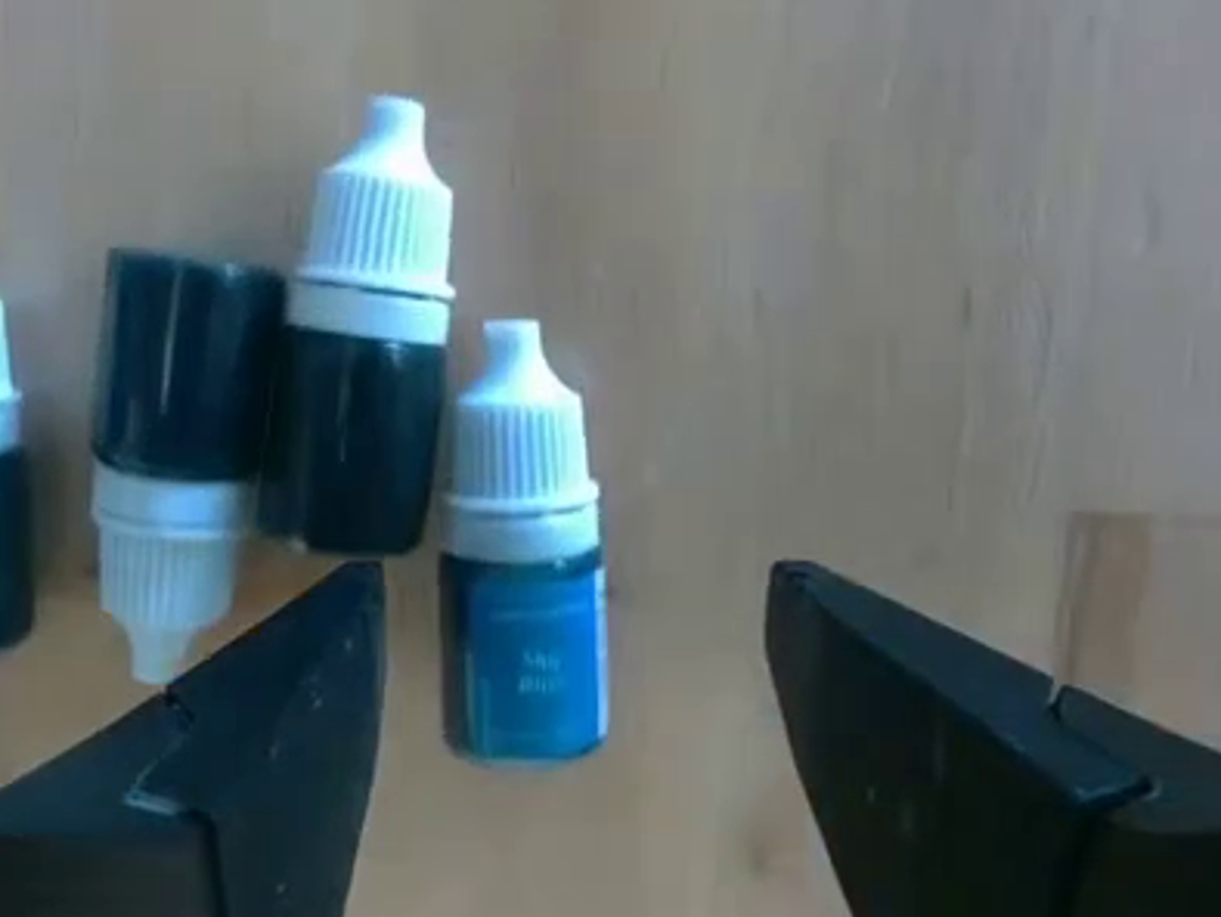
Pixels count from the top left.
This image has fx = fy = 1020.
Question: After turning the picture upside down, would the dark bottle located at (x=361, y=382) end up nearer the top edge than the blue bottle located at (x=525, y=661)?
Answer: no

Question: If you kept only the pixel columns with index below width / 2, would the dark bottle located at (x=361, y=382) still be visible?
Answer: yes

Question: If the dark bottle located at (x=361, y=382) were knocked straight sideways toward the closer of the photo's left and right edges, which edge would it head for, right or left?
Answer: left

